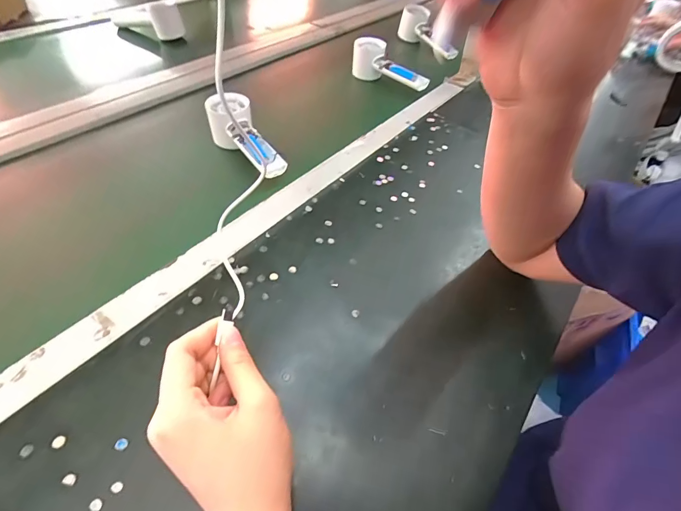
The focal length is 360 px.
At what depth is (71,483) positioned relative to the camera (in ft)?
0.799

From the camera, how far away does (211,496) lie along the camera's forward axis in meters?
0.185

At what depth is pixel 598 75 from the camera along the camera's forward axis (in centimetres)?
15.6

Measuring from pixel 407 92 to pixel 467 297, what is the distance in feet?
1.350

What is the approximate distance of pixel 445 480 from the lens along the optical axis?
276 millimetres

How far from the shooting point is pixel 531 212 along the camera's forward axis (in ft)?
0.929

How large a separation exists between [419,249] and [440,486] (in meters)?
0.229

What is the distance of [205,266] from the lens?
36.4cm

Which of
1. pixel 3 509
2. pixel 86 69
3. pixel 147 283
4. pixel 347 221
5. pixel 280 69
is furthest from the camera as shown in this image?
pixel 86 69

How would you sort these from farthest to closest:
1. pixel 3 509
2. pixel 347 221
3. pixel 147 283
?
1. pixel 347 221
2. pixel 147 283
3. pixel 3 509

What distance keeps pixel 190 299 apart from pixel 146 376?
0.248 ft

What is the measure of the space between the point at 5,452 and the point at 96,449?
5.8 centimetres

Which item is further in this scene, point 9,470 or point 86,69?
point 86,69

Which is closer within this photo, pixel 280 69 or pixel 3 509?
pixel 3 509

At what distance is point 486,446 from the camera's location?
0.289 metres

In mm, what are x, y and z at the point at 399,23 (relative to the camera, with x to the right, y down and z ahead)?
(139, -545, 849)

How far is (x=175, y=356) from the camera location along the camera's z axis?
20.7cm

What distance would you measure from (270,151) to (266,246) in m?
0.148

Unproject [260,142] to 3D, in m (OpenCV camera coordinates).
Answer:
(-0.104, -0.147, 0.470)

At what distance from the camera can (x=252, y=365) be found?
0.219 meters

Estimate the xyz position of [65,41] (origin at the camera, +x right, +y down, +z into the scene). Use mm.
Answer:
(-562, -437, 736)

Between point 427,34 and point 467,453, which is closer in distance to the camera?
point 467,453

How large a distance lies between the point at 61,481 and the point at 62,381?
0.237 feet
